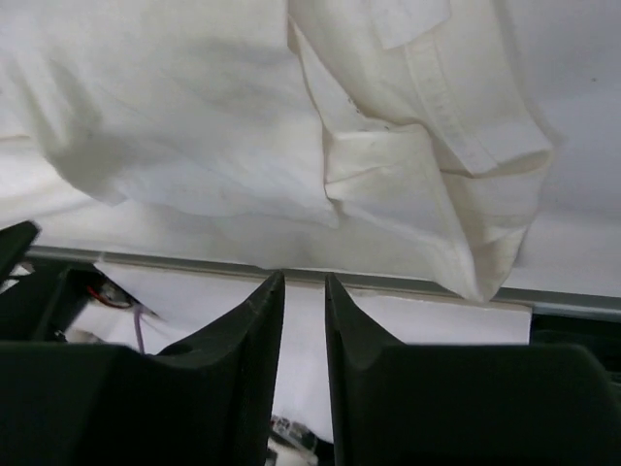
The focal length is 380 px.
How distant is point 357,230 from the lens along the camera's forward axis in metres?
0.22

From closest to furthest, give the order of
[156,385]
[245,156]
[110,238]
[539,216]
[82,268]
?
[156,385] < [539,216] < [245,156] < [110,238] < [82,268]

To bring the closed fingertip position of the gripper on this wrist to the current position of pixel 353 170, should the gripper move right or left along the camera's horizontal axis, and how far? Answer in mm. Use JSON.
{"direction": "right", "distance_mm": 22}

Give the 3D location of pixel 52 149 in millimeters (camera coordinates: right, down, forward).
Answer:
(-169, -51, 238)

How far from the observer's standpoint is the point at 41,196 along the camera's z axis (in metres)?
0.34

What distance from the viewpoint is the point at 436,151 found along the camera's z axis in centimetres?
15.9

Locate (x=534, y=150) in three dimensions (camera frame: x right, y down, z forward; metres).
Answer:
(0.081, -0.030, 0.143)

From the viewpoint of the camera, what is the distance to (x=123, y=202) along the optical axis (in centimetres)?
28.8

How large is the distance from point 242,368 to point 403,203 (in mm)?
119

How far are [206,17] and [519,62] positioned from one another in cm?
11.6

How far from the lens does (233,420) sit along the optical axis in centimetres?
7.4

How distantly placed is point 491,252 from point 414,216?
0.04 meters

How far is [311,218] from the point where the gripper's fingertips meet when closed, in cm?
8.1

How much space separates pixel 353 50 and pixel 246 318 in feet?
0.33

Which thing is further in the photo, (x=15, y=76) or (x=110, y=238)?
(x=110, y=238)

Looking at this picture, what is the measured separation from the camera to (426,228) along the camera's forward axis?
180mm

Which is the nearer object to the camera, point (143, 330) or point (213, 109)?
point (213, 109)

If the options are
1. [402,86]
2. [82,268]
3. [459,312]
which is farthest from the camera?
[82,268]

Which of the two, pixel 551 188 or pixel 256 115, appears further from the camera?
pixel 256 115

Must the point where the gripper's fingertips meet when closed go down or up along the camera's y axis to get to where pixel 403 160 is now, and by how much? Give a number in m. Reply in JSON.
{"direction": "up", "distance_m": 0.049}

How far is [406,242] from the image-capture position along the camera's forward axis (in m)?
0.21

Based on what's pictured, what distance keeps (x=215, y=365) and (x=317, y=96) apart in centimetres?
12.5

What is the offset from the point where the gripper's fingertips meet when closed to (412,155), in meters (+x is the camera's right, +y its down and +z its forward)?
(0.045, -0.050, 0.011)

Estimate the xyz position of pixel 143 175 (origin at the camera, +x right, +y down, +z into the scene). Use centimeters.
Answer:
(-11.7, -3.6, 25.1)

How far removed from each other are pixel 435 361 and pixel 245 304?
0.08 metres

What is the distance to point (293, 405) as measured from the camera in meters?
0.62

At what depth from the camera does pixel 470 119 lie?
0.14 meters
